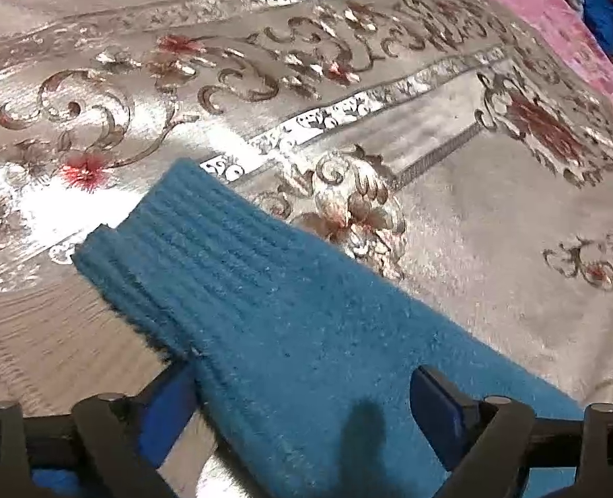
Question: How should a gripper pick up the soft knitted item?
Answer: Pinch a fold gently and lift slowly.

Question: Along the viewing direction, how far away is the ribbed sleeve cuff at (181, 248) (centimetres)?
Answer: around 17.7 centimeters

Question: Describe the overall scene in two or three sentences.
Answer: A piece of knitted fabric with a ribbed end lies on a shiny, pale surface covering decorated with scrolls and reddish flowers. Dark gripper fingers with blue pads reach in from the bottom of the view. A bit of pink material and something blue show in the top right corner.

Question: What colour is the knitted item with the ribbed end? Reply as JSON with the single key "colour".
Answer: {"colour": "blue"}

